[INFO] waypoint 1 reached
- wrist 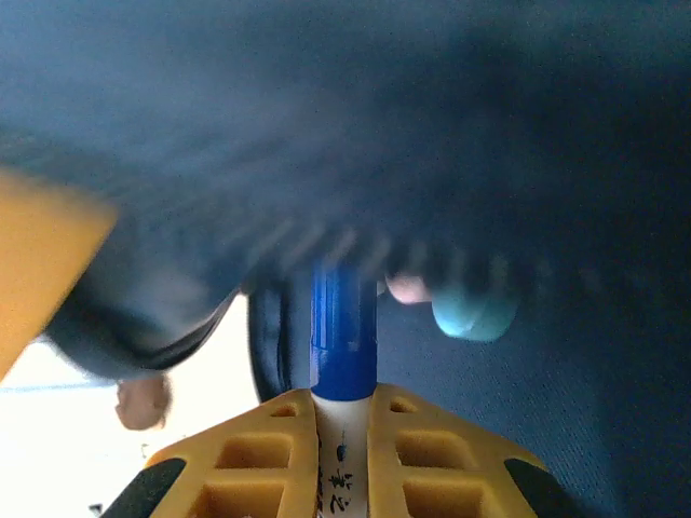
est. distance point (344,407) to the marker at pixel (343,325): 1.5 cm
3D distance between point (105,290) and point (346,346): 6.1 cm
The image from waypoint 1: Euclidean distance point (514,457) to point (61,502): 75.8 cm
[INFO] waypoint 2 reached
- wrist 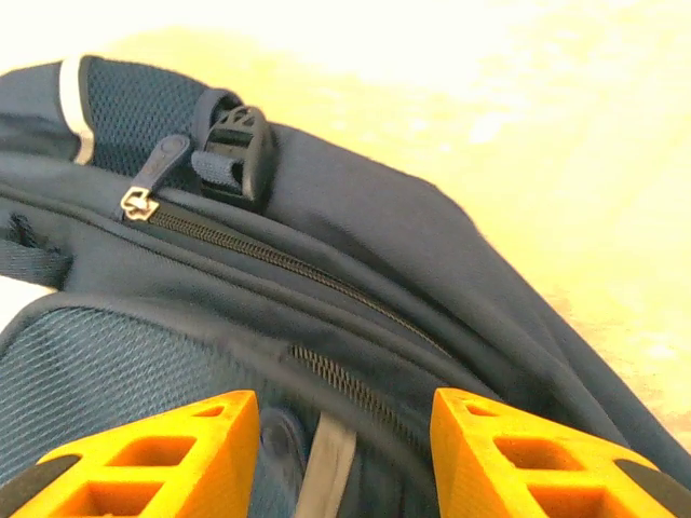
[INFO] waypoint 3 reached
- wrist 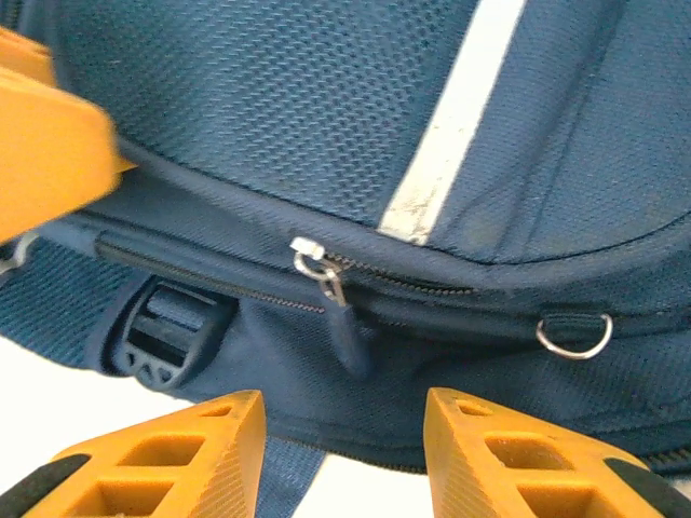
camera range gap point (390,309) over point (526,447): 3.7 cm
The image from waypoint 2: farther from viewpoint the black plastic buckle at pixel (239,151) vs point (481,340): The black plastic buckle at pixel (239,151)
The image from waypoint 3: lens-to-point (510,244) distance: 9.0 cm
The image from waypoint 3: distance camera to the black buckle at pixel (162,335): 14.3 cm
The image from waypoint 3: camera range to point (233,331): 14.0 cm
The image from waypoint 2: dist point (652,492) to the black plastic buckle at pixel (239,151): 14.4 cm
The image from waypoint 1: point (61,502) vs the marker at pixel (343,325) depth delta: 51.7 cm
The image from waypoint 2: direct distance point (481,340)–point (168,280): 10.1 cm
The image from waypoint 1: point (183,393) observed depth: 45.6 cm
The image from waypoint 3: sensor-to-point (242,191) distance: 9.1 cm
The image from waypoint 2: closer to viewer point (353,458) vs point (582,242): Point (353,458)
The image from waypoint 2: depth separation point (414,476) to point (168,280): 2.5 cm
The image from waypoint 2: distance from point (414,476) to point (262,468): 4.0 cm
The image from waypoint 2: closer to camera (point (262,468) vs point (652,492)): Point (652,492)
